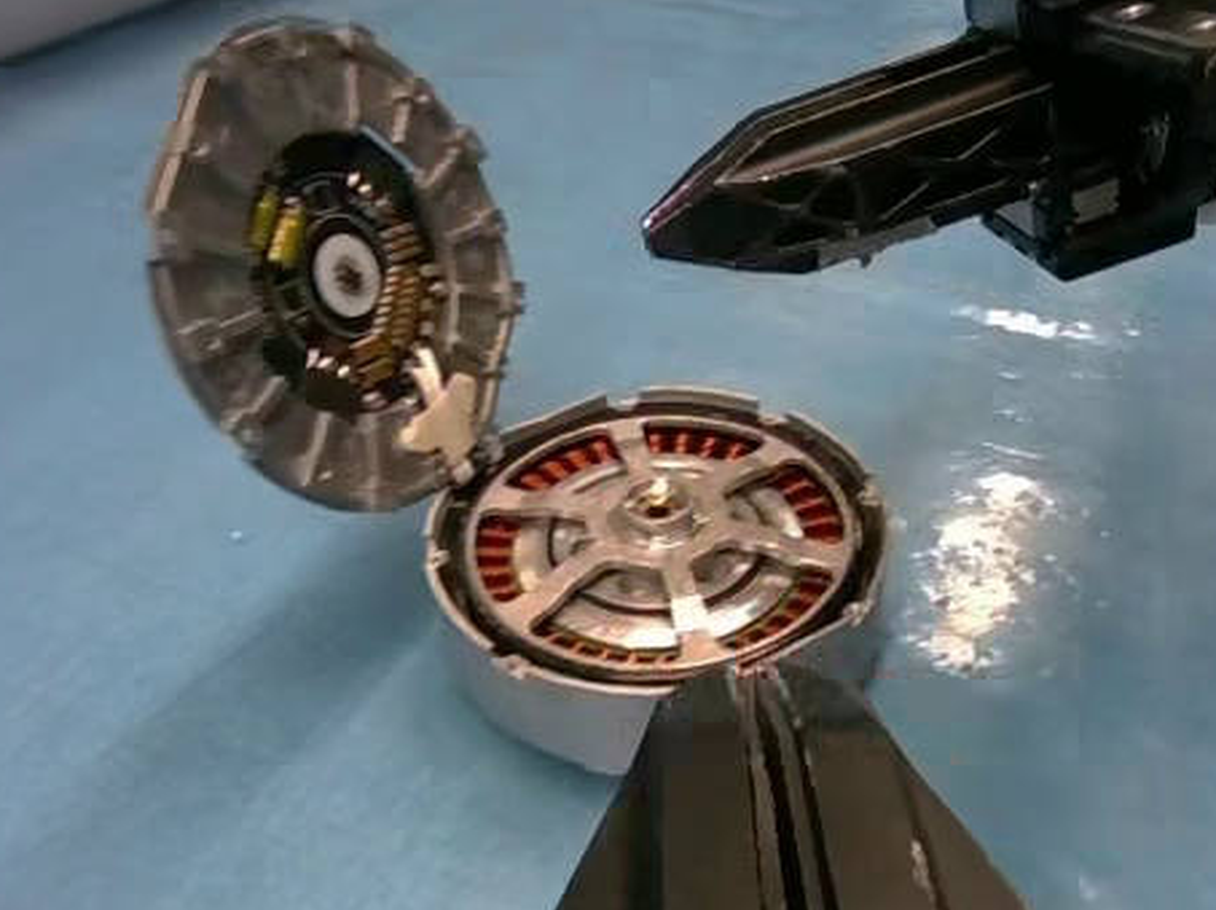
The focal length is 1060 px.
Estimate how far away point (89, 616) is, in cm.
23.8
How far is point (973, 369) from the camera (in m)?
0.304
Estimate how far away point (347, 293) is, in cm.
20.5
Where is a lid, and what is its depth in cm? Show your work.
Position in the image: (331, 269)
Edge pixels: (264, 25), (395, 509)
Size in pixels = √((395 − 264)² + (509 − 25)²) = 501 px
True size ≈ 9.0 cm
Depth = focal length × true size ÷ size in pixels = 1060 × 9.0 ÷ 501 = 19.0 cm
